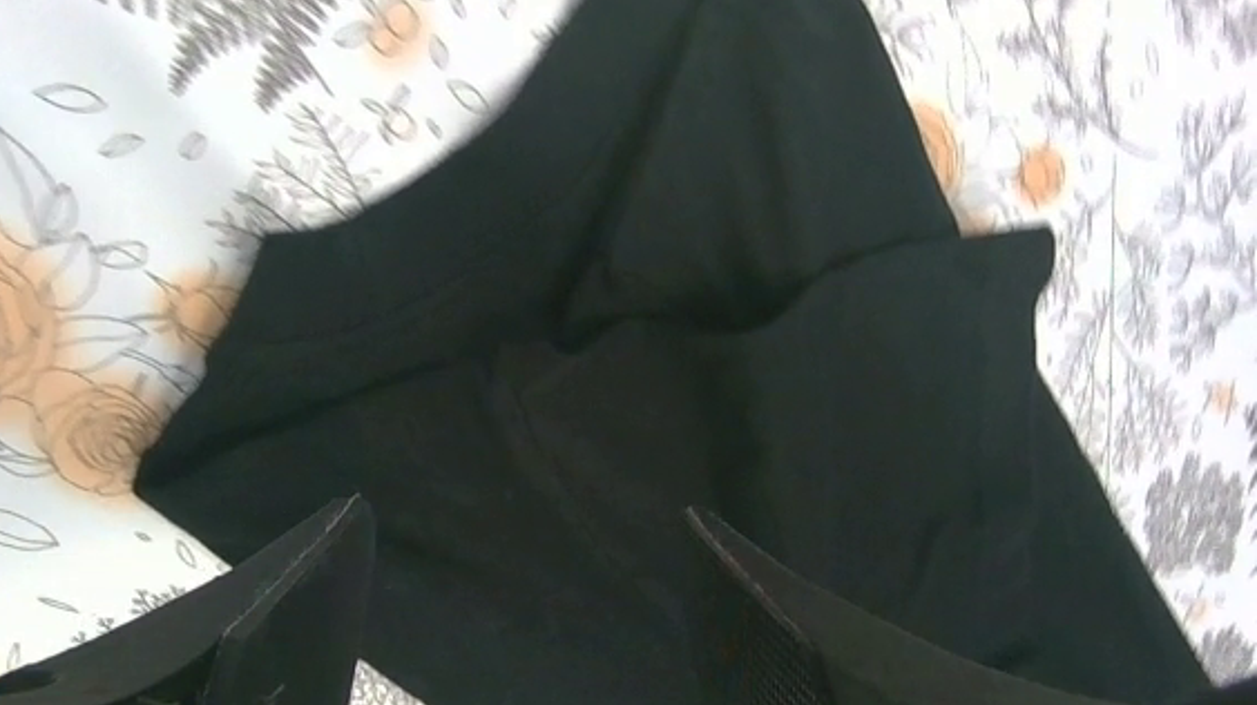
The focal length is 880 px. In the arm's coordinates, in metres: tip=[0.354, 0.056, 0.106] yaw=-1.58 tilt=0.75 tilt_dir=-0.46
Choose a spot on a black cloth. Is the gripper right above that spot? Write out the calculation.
Black cloth: at (688, 282)
Spot straight below the gripper: (394, 418)
Error right in the picture ≈ 0.083 m
Error up in the picture ≈ 0.034 m
Picture right, in the arm's axes = (cos(yaw), sin(yaw)) = (cos(-1.58), sin(-1.58)) = (-0.009, -1.000)
Picture up, in the arm's axes = (-sin(yaw), cos(yaw)) = (1.000, -0.009)
Move = error right × picture right + error up × picture up = 0.083 × (-0.009, -1.000) + 0.034 × (1.000, -0.009) = (0.033, -0.083) m
Target = tip + move = (0.354, 0.056) + (0.033, -0.083) = (0.387, -0.027) m
Distance to move = √(0.033² + (-0.083)²) = 0.089 m
Lined up (within 0.02 m)? 0.089 ≥ 0.02, so no
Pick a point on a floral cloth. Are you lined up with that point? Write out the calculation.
Floral cloth: at (103, 76)
Spot straight below the gripper: (394, 418)
Error right in the picture ≈ -0.062 m
Error up in the picture ≈ 0.081 m
Picture right, in the arm's axes = (cos(yaw), sin(yaw)) = (cos(-1.58), sin(-1.58)) = (-0.009, -1.000)
Picture up, in the arm's axes = (-sin(yaw), cos(yaw)) = (1.000, -0.009)
Move = error right × picture right + error up × picture up = -0.062 × (-0.009, -1.000) + 0.081 × (1.000, -0.009) = (0.082, 0.061) m
Target = tip + move = (0.354, 0.056) + (0.082, 0.061) = (0.436, 0.117) m
Distance to move = √(0.082² + 0.061²) = 0.102 m
Lined up (within 0.02 m)? 0.102 ≥ 0.02, so no
